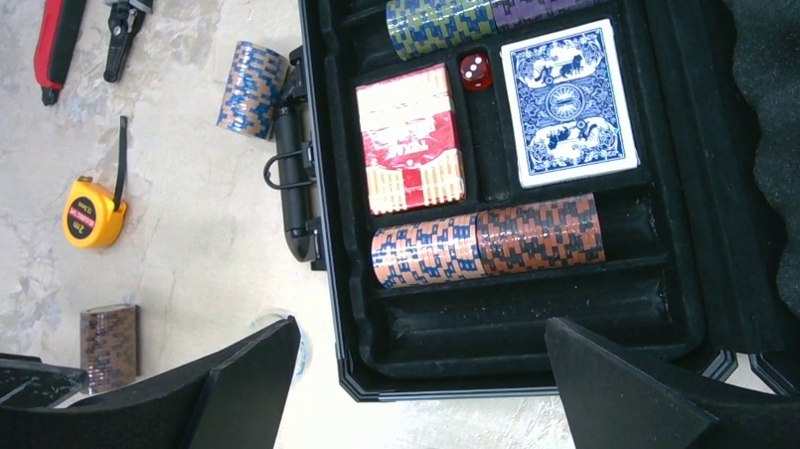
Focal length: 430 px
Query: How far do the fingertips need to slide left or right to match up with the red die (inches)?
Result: Right: 1.4 inches
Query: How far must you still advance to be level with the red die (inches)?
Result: 7.2 inches
